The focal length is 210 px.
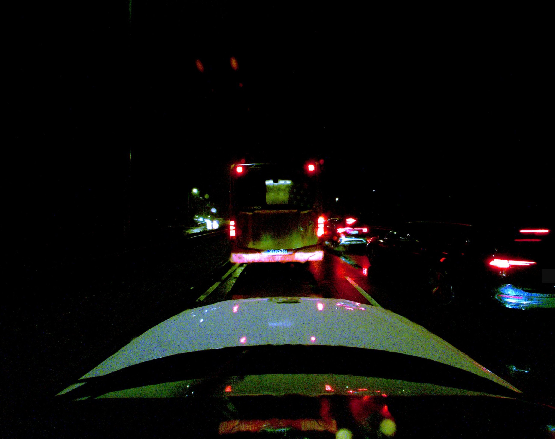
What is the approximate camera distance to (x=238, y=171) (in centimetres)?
557

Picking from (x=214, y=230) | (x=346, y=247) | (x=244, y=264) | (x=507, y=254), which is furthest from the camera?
(x=214, y=230)

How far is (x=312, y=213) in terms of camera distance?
18.1 ft

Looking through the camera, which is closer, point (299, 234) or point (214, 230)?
point (299, 234)

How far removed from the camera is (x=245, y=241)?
5.50m

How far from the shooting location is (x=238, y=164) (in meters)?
5.59

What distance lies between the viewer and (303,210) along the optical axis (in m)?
5.57

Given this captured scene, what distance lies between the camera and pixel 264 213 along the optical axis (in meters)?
5.50

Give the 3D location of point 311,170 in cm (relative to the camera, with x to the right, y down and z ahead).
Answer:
(79, -124, 547)

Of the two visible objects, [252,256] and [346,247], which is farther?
[346,247]

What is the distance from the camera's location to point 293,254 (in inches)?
216

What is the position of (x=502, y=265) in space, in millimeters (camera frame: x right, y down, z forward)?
(3032, 631, 2843)

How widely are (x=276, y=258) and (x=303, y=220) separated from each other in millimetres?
1210

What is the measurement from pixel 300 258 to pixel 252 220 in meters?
1.65

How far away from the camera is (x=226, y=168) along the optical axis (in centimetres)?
546

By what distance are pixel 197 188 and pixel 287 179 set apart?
64.6 meters

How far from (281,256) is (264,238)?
648 millimetres

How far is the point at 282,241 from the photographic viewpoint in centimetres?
548

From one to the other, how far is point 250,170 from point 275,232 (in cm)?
174

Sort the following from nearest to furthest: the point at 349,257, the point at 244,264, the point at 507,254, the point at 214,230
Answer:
the point at 507,254, the point at 244,264, the point at 349,257, the point at 214,230

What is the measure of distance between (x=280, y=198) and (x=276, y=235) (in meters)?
0.97

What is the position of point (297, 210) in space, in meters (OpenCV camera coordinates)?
(0.42, -0.20, 5.50)

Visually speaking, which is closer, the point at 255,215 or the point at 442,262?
the point at 442,262
